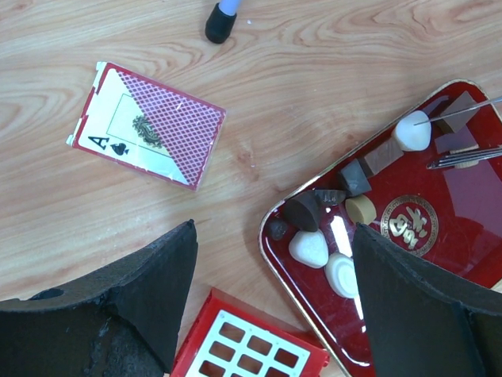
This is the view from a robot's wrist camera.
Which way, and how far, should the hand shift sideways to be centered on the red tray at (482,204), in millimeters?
190 mm right

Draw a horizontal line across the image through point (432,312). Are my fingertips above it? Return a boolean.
true

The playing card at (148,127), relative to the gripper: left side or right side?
left

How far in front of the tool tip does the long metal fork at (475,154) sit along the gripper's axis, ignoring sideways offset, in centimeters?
9.8 cm

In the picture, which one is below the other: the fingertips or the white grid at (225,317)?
the white grid at (225,317)

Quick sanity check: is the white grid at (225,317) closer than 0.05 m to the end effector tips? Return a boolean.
false

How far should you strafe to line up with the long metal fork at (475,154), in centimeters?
14.7 cm right

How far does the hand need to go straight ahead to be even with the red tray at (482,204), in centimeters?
10.6 cm

